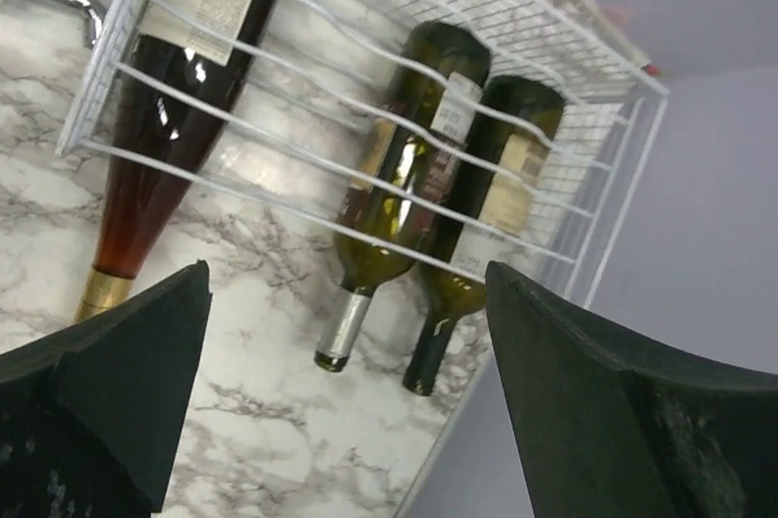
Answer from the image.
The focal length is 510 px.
Query: Would 'it's to the right of the dark green bottle at 397,156' be a correct hint for locating the amber wine bottle at 160,128 in this photo? Answer in JSON.
Result: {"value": "no"}
Query: Dragging a cursor across the photo from the left edge to the right edge, which would it pass first, the dark green bottle at 397,156 or the gold cap at 106,290? Answer in JSON.
Result: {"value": "the gold cap"}
Query: Gripper shoves the amber wine bottle at 160,128 sideways, camera view: which way does it go, right or left? Answer in JSON.
Result: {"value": "left"}
Query: If the robot turned its wrist camera as little as possible so that the gold cap at 106,290 ended up dead centre, would it turn right or left? Answer in JSON.
Result: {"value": "left"}
